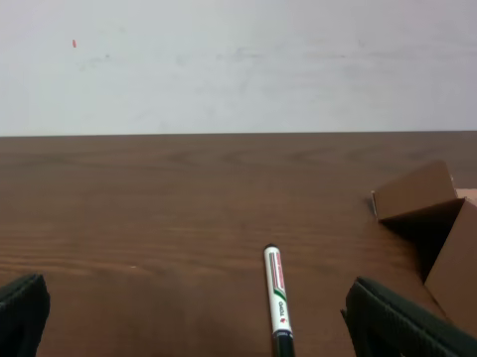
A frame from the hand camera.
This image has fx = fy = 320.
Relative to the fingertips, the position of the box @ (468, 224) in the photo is higher.
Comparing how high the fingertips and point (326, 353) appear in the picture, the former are higher.
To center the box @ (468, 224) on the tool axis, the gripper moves 0.209 m to the right and 0.065 m down.
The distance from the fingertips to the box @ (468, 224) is 0.255 m.
